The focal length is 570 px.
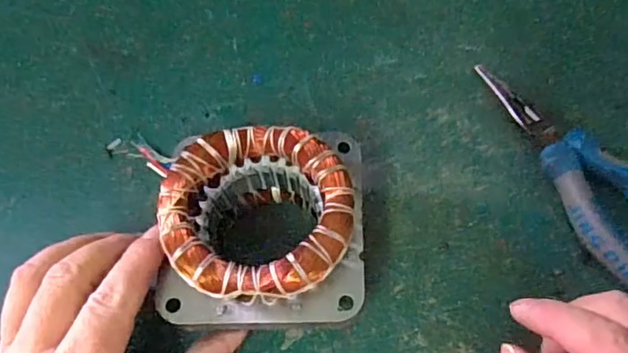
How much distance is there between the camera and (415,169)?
31.8cm

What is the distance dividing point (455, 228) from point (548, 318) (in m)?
0.09

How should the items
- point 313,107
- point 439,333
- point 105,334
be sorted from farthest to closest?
point 313,107
point 439,333
point 105,334

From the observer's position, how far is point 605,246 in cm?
27.8

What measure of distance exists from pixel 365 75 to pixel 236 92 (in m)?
0.08

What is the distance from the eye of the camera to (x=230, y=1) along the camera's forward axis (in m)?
0.38

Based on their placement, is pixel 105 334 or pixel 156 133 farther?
pixel 156 133

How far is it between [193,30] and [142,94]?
5.5cm

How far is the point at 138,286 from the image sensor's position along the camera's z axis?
0.24 metres

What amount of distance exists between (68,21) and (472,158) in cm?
27.3

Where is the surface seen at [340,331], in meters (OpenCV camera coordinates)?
(0.014, 0.078, 0.280)

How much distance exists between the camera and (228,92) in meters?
0.35

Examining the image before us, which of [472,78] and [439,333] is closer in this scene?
[439,333]

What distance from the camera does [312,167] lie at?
24.4cm

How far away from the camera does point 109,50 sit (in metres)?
0.37

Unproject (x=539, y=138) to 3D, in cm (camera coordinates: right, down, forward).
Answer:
(12.6, -2.1, 31.0)

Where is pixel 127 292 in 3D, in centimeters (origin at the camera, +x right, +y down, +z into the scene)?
(-7.5, 4.7, 23.3)

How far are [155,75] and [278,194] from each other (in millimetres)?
122

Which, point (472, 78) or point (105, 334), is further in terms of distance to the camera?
point (472, 78)

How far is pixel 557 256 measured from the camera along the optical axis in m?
0.29

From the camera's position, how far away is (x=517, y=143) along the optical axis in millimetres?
316

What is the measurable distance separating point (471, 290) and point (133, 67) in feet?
0.80

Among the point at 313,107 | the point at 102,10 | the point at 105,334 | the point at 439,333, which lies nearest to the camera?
the point at 105,334
